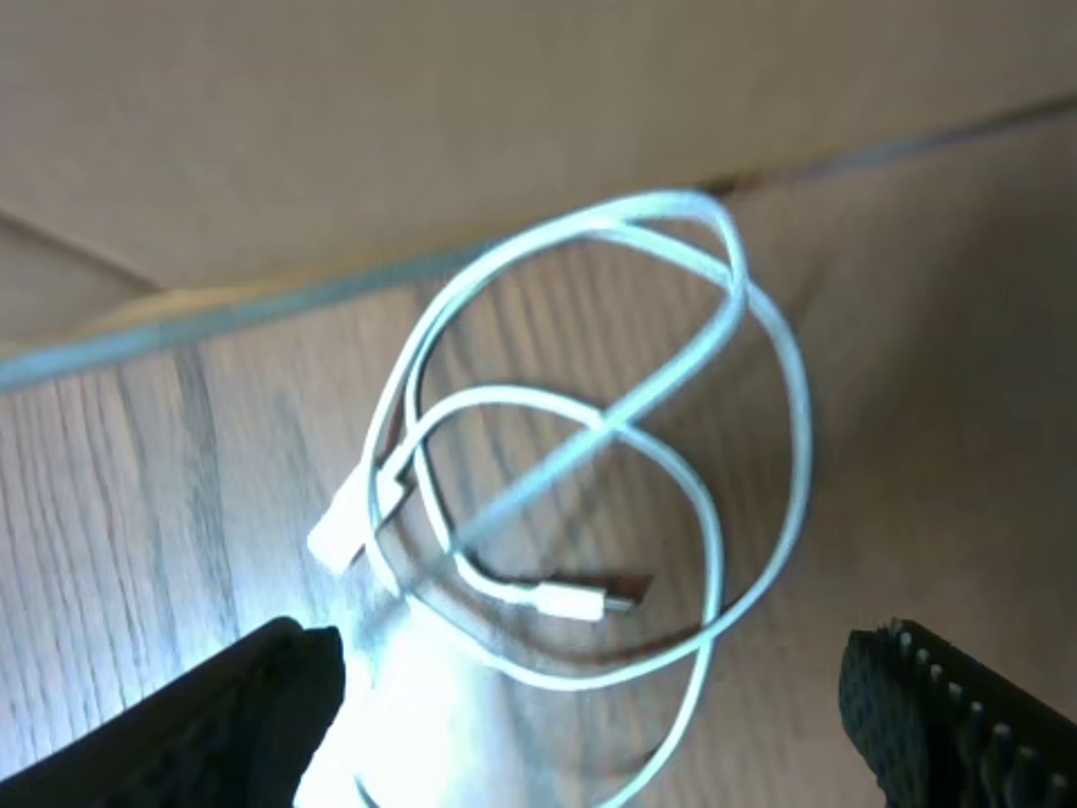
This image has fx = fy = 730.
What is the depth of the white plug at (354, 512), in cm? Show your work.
Real size ≈ 2.9 cm
Edge pixels: (317, 558), (387, 473)
Size in the image = √((387 − 317)² + (558 − 473)²) = 110 px
Depth = focal length × real size / size in the image = 730 × 2.9 / 110 = 19.2 cm
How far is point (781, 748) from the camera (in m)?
0.185
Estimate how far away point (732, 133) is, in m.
0.173
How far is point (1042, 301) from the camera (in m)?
0.197
